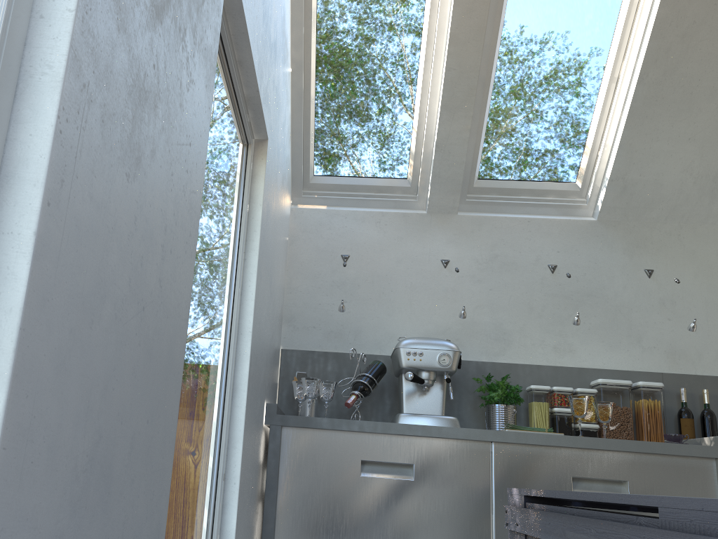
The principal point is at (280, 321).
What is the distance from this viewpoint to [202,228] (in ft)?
5.83

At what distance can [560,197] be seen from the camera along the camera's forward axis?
12.0 ft

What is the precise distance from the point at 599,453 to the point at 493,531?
60cm

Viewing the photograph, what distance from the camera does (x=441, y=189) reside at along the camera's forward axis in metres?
3.58

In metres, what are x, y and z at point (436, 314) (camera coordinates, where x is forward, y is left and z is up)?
(3.51, -0.88, 0.04)

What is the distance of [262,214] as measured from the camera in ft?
8.17

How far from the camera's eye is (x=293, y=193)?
378 centimetres

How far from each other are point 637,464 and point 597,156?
1778mm

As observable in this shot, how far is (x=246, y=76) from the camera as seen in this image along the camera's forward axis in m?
2.16

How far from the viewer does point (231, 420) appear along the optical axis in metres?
2.28

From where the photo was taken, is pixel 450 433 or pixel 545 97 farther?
pixel 545 97

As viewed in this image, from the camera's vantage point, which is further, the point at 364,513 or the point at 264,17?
the point at 364,513

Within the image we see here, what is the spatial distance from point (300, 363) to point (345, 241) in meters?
0.79

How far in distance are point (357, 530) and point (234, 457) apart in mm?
833

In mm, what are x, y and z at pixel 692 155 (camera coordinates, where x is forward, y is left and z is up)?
(3327, -2229, 902)

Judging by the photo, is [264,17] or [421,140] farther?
[421,140]

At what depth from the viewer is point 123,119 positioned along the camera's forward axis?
0.91 m

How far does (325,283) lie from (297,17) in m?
1.44

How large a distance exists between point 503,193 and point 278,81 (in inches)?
64.3

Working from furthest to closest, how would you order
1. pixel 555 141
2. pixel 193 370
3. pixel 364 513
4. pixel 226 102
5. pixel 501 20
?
pixel 555 141 > pixel 501 20 > pixel 364 513 > pixel 226 102 > pixel 193 370

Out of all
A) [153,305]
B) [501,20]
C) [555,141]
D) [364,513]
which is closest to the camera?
[153,305]

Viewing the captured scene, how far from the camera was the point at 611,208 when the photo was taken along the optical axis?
353cm

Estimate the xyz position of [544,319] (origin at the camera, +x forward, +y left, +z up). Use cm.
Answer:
(346, -147, 1)
